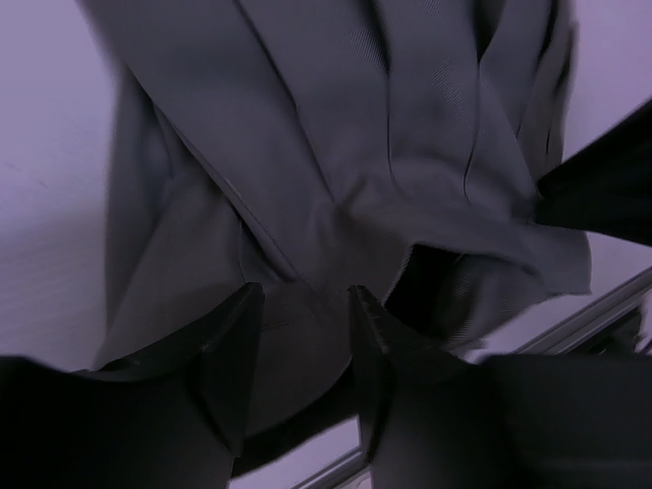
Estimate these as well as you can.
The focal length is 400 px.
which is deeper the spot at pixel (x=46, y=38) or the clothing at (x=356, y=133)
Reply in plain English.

Of the spot at pixel (x=46, y=38) and the clothing at (x=356, y=133), the more remote from the camera is the clothing at (x=356, y=133).

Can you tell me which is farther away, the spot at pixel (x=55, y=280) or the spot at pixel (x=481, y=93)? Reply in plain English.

Looking at the spot at pixel (x=55, y=280) and the spot at pixel (x=481, y=93), the one further back is the spot at pixel (x=481, y=93).

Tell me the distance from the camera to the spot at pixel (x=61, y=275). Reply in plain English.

From the viewpoint of this photo, the spot at pixel (x=61, y=275) is 18.8 centimetres away.

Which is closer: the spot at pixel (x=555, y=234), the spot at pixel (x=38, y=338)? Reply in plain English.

Of the spot at pixel (x=555, y=234) and the spot at pixel (x=38, y=338), nearest the camera position is the spot at pixel (x=38, y=338).

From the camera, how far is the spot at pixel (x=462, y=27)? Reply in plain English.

From the lens, the spot at pixel (x=462, y=27) is about 22.8 centimetres away.

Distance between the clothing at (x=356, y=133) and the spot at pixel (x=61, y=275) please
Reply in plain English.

distance from the clothing at (x=356, y=133) to the spot at pixel (x=61, y=275) is roughly 16.7 centimetres

